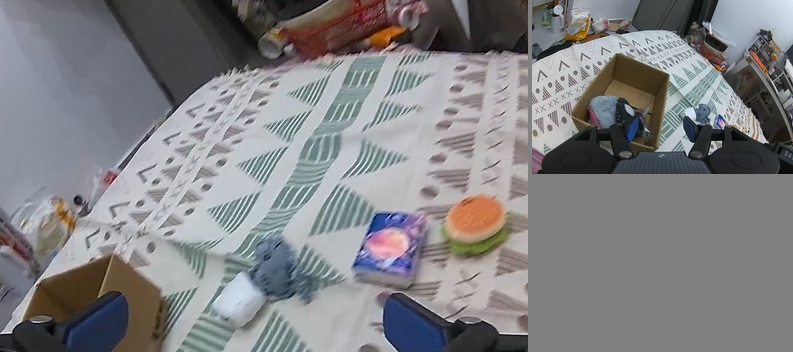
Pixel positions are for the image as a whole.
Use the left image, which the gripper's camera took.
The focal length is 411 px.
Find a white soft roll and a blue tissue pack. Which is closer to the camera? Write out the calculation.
White soft roll: at (240, 304), depth ≈ 36.2 cm
Blue tissue pack: at (391, 249), depth ≈ 32.9 cm
Depths: 32.9 < 36.2
Closer: blue tissue pack
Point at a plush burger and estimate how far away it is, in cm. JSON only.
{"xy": [476, 225], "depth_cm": 30.3}
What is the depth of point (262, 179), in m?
0.528
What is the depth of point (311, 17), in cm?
64.1
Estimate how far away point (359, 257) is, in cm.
33.8
